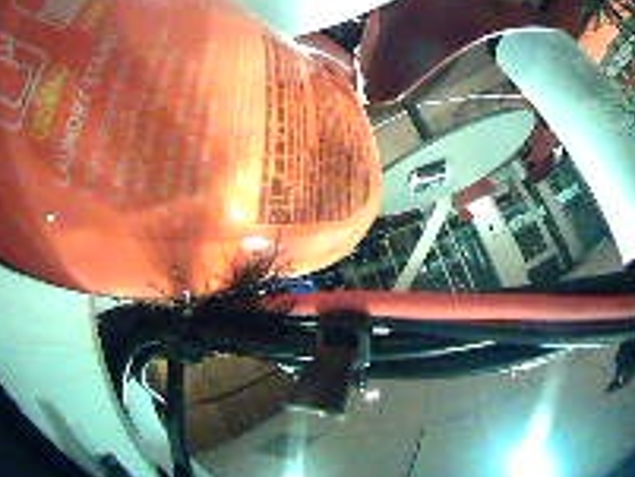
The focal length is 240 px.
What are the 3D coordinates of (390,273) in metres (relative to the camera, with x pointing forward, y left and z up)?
(4.282, -1.242, -0.662)

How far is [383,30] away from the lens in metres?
0.368

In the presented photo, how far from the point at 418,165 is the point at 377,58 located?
456 millimetres

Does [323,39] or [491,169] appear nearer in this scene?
[323,39]

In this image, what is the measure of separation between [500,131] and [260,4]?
93.0 centimetres

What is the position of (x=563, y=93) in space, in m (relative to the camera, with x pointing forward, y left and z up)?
(0.687, -1.360, 0.609)

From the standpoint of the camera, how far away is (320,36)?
0.547 meters

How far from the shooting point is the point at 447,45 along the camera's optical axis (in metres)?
0.284

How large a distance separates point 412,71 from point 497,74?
7.781 ft

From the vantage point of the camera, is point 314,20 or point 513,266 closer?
point 314,20

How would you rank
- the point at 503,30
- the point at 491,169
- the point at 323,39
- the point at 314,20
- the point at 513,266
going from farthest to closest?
the point at 513,266 → the point at 491,169 → the point at 323,39 → the point at 503,30 → the point at 314,20

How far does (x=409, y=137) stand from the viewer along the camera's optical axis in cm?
231.6

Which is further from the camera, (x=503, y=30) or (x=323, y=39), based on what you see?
(x=323, y=39)

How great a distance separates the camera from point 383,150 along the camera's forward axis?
2.467m

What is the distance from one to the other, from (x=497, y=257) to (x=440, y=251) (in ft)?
3.270

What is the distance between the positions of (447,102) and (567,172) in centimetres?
359.1

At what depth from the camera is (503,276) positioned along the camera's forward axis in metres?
3.274

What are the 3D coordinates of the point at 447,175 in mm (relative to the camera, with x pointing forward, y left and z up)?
(770, -472, 199)

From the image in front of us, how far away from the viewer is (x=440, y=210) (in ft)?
11.658

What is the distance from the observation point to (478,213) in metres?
3.506

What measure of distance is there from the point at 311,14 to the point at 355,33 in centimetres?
97.6

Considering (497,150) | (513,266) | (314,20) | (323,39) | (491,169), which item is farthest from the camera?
(513,266)

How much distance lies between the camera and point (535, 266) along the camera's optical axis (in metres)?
3.236
